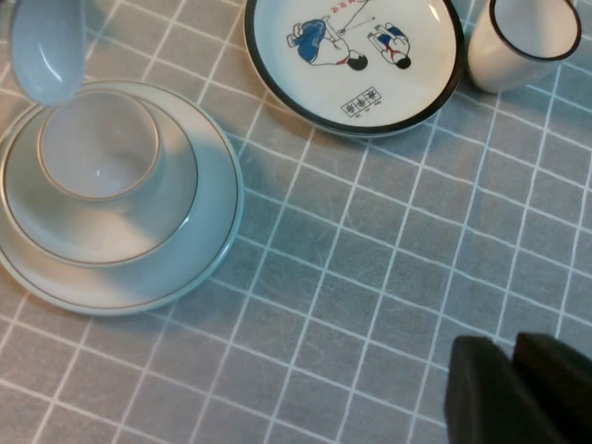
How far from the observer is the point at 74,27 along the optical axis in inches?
11.96

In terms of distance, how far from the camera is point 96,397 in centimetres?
38.2

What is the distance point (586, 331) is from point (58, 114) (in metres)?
0.43

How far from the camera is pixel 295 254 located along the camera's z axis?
17.18 inches

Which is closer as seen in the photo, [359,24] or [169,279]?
[169,279]

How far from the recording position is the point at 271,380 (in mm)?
404

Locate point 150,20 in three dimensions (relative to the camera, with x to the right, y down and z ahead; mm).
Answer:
(-123, -171, 479)

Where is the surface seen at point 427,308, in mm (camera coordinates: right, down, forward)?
(103, 69, 440)

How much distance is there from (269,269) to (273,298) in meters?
0.02

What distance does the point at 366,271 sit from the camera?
1.450 feet

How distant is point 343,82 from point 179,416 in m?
0.30

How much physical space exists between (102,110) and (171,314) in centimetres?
15.0

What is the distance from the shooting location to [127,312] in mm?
391

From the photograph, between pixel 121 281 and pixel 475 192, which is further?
pixel 475 192

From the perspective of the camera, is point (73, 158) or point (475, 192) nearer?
point (73, 158)

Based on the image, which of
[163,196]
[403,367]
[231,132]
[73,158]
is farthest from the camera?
[231,132]

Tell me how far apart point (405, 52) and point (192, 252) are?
0.27m

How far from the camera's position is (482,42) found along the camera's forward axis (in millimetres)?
466

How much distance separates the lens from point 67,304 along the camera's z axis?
383 mm

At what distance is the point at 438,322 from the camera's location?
43.8cm

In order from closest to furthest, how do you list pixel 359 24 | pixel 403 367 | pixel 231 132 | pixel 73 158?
1. pixel 73 158
2. pixel 403 367
3. pixel 231 132
4. pixel 359 24

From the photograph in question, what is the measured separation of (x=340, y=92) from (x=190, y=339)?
0.792ft

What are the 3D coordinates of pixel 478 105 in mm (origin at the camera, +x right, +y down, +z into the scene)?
(165, -106, 508)
